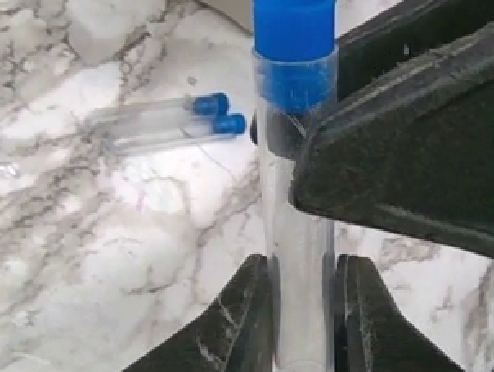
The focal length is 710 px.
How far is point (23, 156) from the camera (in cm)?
32.7
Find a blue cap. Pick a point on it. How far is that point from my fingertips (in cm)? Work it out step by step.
Where the fingertips would meet: at (310, 272), depth ≈ 14.9 cm
Blue cap: at (293, 10), depth ≈ 10.4 cm
Ahead = object depth - fingertip depth = 10.4 - 14.9 = -4.5 cm
Right of the fingertips ≈ 0.0 cm
Down from the fingertips ≈ -4.4 cm
Distance = √(ahead² + right² + down²) = √((-4.5)² + 0.0² + (-4.4)²) = 6.3 cm
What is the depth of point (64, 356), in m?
0.310
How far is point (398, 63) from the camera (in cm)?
12.8
